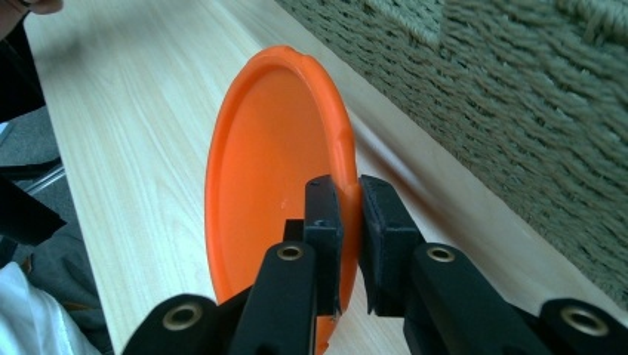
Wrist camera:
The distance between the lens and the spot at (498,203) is 192 mm.
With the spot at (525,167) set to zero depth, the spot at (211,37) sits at 158 mm.
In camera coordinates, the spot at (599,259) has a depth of 151 mm.
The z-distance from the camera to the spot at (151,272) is 222 mm.
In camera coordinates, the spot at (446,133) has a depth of 200 mm.
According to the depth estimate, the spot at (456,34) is 146 mm from the camera.
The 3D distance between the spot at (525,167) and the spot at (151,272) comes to 237 mm.
